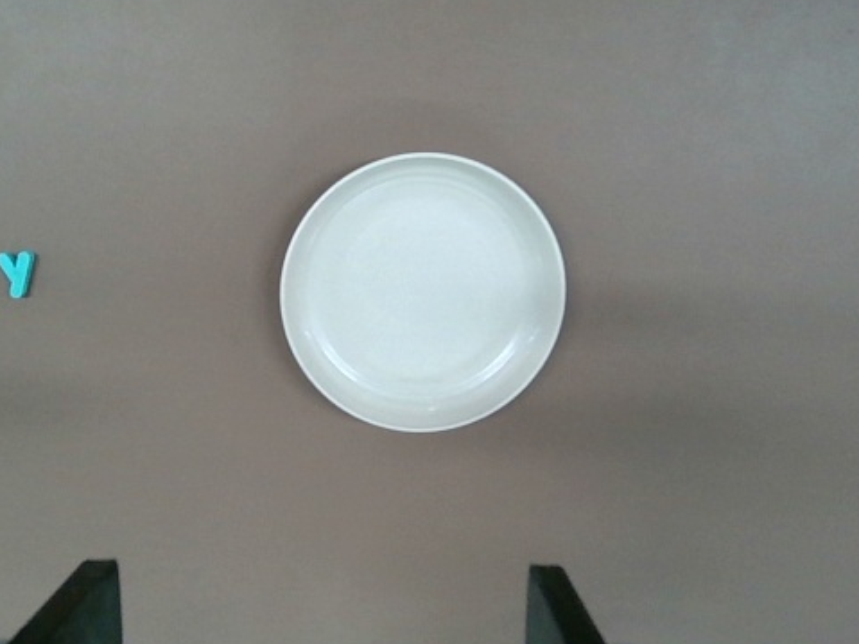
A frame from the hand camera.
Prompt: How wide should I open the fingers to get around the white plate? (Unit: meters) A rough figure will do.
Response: 0.20 m

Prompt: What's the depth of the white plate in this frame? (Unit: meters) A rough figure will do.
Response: 0.50 m

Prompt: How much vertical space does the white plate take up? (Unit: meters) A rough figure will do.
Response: 0.02 m

